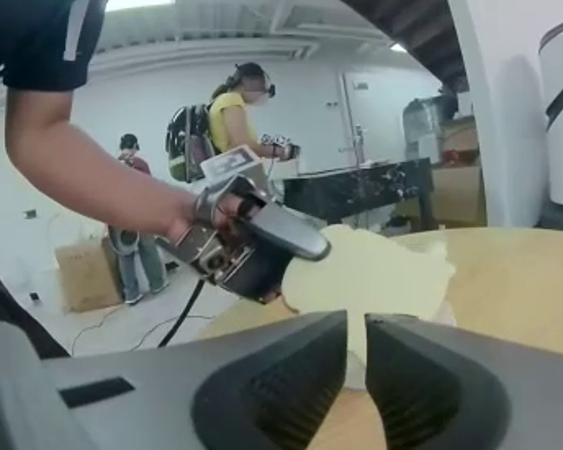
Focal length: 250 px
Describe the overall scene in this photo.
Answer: A gripper's dark jaws are in the foreground by a pale, irregularly shaped flat piece over a light wooden table, and an arm wearing a mechanical device reaches in from the left. Behind it is a white-walled room where people with backpacks stand near a dark table and a cardboard box.
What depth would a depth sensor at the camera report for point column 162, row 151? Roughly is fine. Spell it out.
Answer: Two thousand five hundred eighty-one millimetres.
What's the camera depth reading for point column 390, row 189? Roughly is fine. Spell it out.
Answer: Seven hundred four millimetres.
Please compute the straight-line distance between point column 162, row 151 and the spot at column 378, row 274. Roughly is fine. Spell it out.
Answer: Two thousand eight hundred sixty-one millimetres.
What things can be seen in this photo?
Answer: In view are a pale yellow flat piece, a round wooden table, gripper jaws, a hand-worn device, a cardboard box, cables, a dark table and people wearing backpacks.
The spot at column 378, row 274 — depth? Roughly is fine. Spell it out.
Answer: One hundred eighty-six millimetres.
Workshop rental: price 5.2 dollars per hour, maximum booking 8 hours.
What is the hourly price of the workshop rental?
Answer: The workshop rental costs 5.2 dollars per hour.
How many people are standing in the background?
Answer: Two people are standing in the background.
